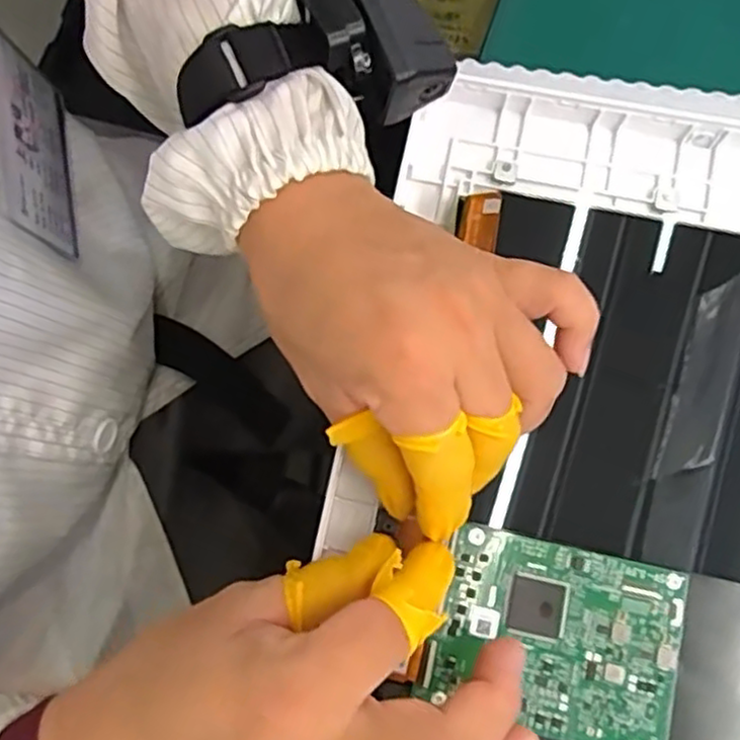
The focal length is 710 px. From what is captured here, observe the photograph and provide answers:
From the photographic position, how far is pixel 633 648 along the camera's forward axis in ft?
0.893

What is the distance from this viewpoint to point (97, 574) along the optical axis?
444mm

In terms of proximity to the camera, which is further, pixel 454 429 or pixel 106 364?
pixel 106 364

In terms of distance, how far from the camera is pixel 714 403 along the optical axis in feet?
3.692

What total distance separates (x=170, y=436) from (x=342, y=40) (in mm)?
306

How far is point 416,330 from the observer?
21.9 centimetres

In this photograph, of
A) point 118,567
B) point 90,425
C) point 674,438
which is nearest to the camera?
point 90,425

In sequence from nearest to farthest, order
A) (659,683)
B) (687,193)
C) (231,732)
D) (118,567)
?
(231,732) → (659,683) → (687,193) → (118,567)

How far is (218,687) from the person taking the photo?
212mm

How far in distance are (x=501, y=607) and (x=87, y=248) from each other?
0.915ft

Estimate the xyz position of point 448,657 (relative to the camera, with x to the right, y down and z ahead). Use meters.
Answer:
(0.030, 0.109, 0.271)

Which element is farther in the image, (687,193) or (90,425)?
(90,425)

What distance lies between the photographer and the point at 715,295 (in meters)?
1.111

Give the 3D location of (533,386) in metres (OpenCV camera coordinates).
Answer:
(0.055, 0.006, 0.242)

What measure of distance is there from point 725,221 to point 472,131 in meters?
0.116

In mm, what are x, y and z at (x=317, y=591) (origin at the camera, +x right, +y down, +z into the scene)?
(-19, 78, 249)

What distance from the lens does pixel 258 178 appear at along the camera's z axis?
0.246 m

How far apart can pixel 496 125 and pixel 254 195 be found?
0.139 metres

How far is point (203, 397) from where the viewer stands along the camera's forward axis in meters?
0.504

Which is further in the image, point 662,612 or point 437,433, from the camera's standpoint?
point 662,612

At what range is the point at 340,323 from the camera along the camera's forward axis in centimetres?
22.5

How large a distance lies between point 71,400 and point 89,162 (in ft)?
0.478

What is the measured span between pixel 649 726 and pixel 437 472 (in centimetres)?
13.5
